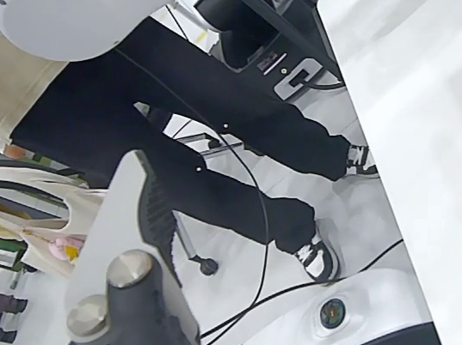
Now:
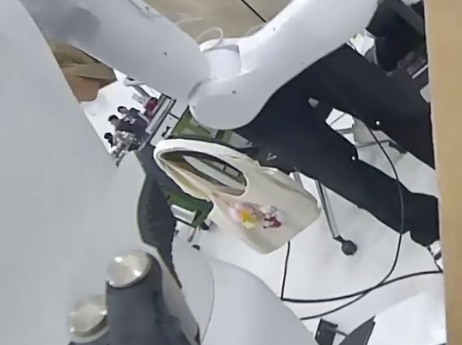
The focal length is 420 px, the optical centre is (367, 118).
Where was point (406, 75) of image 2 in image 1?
[257, 71]
